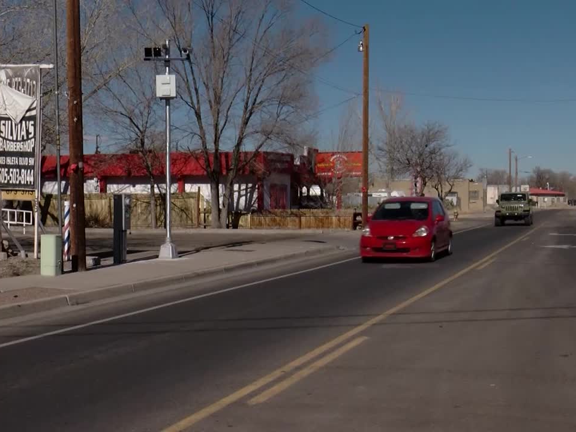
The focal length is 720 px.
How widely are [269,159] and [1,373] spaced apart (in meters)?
33.3

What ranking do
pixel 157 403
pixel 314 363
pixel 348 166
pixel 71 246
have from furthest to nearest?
pixel 348 166 → pixel 71 246 → pixel 314 363 → pixel 157 403

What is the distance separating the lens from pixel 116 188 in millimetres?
45950

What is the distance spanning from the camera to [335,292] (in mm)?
13069

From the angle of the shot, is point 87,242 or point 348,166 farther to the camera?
point 348,166

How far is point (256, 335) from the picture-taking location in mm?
9174

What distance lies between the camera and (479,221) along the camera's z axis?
2176 inches

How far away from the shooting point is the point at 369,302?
1168cm

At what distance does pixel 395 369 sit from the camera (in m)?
7.13

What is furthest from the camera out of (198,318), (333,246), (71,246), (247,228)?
(247,228)

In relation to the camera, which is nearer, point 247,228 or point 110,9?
point 110,9

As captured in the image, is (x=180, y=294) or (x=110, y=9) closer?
(x=180, y=294)

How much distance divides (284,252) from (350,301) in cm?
991

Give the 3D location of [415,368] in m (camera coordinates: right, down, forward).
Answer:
(1.28, 1.53, 7.18)

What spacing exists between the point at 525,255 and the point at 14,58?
49.4 feet

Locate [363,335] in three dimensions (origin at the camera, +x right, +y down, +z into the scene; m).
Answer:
(0.94, 1.48, 8.89)

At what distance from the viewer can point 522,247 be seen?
77.7 ft

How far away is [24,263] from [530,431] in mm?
14905

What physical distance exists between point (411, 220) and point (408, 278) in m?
3.75

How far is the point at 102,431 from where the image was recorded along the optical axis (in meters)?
5.45

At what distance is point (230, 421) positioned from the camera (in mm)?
5587

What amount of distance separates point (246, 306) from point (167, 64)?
10.4m

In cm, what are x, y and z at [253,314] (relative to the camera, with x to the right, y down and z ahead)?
(-52, 148, 1089)
